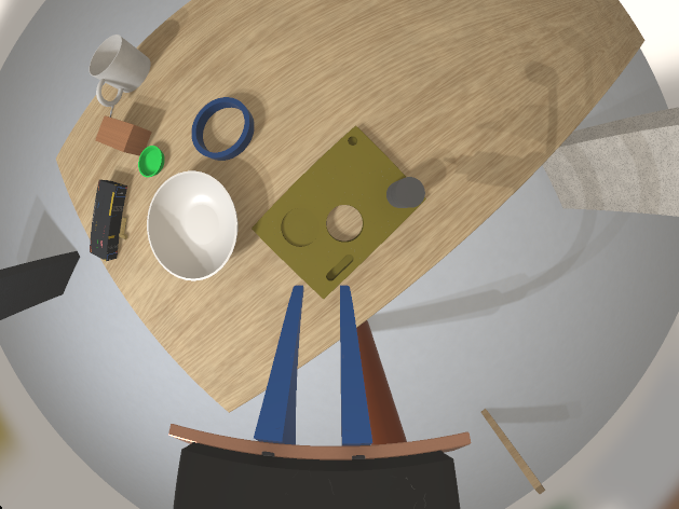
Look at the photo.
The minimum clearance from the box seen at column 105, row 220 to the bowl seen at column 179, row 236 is 9.8 cm.
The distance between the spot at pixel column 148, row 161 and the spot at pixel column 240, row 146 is 17.5 cm.
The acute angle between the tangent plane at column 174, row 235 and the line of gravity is 52°.
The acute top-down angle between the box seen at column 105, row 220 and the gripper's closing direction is 73°.
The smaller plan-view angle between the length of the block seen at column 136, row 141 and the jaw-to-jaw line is 23°.
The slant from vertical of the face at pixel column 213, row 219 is 90°.
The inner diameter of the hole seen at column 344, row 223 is 5.0 cm.
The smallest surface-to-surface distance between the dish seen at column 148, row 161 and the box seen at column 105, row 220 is 4.4 cm.
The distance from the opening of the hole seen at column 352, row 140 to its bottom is 0.8 cm.
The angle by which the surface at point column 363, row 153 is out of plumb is 90°.
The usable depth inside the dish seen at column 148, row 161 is 1.1 cm.
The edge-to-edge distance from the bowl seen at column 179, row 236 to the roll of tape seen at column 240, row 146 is 2.8 cm.
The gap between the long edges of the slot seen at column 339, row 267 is 1.3 cm.
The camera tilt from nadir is 10°.
